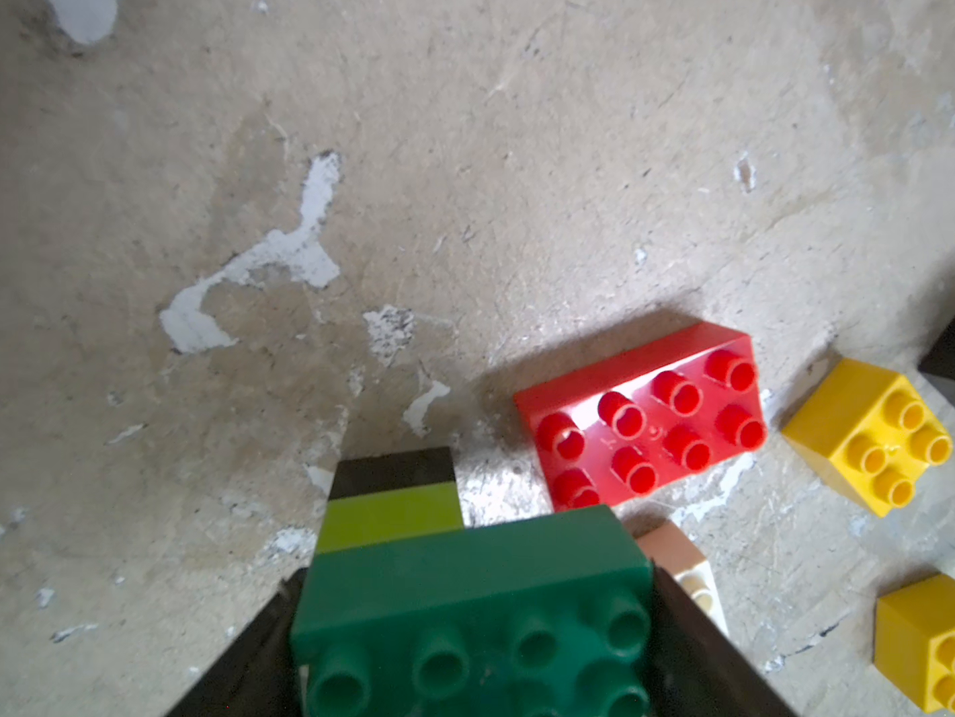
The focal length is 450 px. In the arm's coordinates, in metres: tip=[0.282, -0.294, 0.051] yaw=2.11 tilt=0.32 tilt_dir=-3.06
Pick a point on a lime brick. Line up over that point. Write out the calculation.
Lime brick: at (372, 518)
Going straight down, the gripper lands at: (486, 595)
Offset right in the image ~ -0.025 m
Offset up in the image ~ 0.011 m
Image right, in the arm's axes = (cos(yaw), sin(yaw)) = (cos(2.11), sin(2.11)) = (-0.513, 0.858)
Image up, in the arm's axes = (-sin(yaw), cos(yaw)) = (-0.858, -0.513)
Move = offset right * image right + offset up * image up = -0.025 * (-0.513, 0.858) + 0.011 * (-0.858, -0.513) = (0.003, -0.027) m
Target = tip + move = (0.282, -0.294) + (0.003, -0.027) = (0.285, -0.321) m
Length of the move = sqrt(0.003**2 + (-0.027)**2) = 0.027 m
Lined up before moving (within 0.02 m)? 0.027 >= 0.02, so no
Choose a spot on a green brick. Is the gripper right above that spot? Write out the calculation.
Green brick: at (466, 639)
Going straight down, the gripper lands at: (486, 595)
Offset right in the image ~ -0.006 m
Offset up in the image ~ 0.007 m, ignoring height (the point only appears below the landing spot because of the viewpoint)
Image right, in the arm's axes = (cos(yaw), sin(yaw)) = (cos(2.11), sin(2.11)) = (-0.513, 0.858)
Image up, in the arm's axes = (-sin(yaw), cos(yaw)) = (-0.858, -0.513)
Move = offset right * image right + offset up * image up = -0.006 * (-0.513, 0.858) + 0.007 * (-0.858, -0.513) = (-0.003, -0.009) m
Target = tip + move = (0.282, -0.294) + (-0.003, -0.009) = (0.279, -0.303) m
Length of the move = sqrt((-0.003)**2 + (-0.009)**2) = 0.009 m
Lined up (within 0.02 m)? 0.009 < 0.02, so yes
